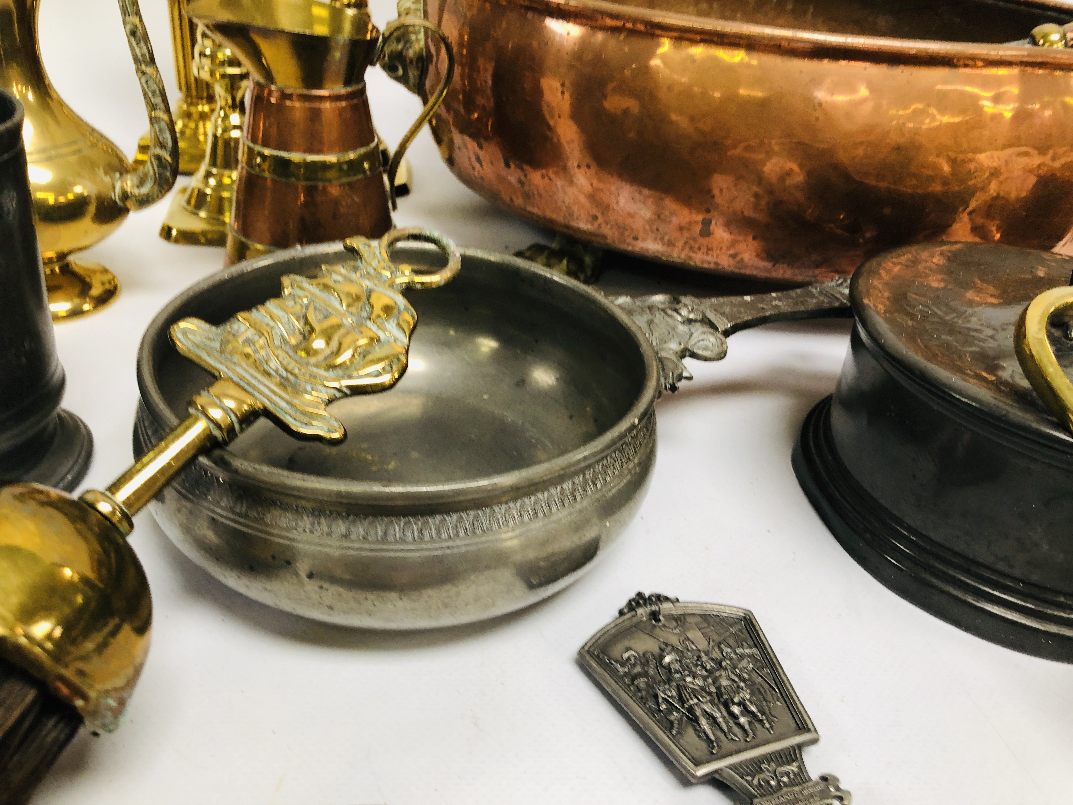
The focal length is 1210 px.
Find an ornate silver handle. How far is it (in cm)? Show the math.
Location: (723, 320)
Edge pixels: (646, 335), (848, 294)
Size in pixels = √((848 − 646)² + (335 − 294)²) = 206 px
Physical size ≈ 7.2 cm
Distance from the camera = focal length × physical size / size in pixels = 1210 × 7.2 / 206 = 42.3 cm
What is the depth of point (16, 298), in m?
0.35
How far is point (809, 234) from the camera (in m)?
0.46
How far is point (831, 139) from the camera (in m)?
0.44
